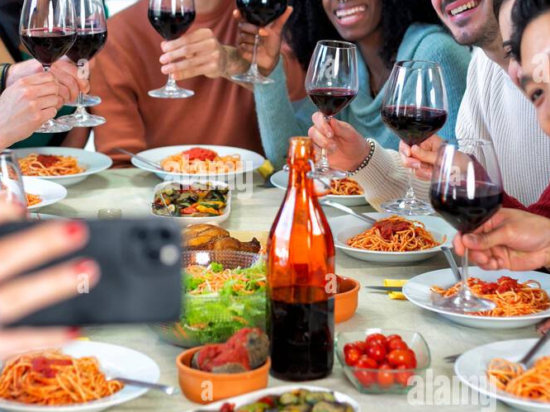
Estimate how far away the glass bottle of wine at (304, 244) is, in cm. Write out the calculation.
Endpoints: (301, 137), (300, 382)
Physical size ≈ 32.4 cm
Apparent size = √((301 − 300)² + (382 − 137)²) = 245 px
Focal length ≈ 1040 px
Depth = focal length × physical size / apparent size = 1040 × 32.4 / 245 = 137.5 cm
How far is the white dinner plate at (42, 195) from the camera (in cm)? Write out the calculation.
Endpoints: (25, 192), (67, 192)
Physical size ≈ 9.5 cm
Apparent size = 67 − 25 = 42 px
Depth = focal length × physical size / apparent size = 1040 × 9.5 / 42 = 235.2 cm
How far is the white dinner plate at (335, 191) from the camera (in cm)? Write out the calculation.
Endpoints: (269, 179), (366, 201)
Physical size ≈ 23.5 cm
Apparent size = √((366 − 269)² + (201 − 179)²) = 99 px
Depth = focal length × physical size / apparent size = 1040 × 23.5 / 99 = 246.9 cm
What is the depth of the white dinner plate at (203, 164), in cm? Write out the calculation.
Endpoints: (126, 155), (264, 161)
Physical size ≈ 35.0 cm
Apparent size = √((264 − 126)² + (161 − 155)²) = 138 px
Depth = focal length × physical size / apparent size = 1040 × 35.0 / 138 = 263.8 cm
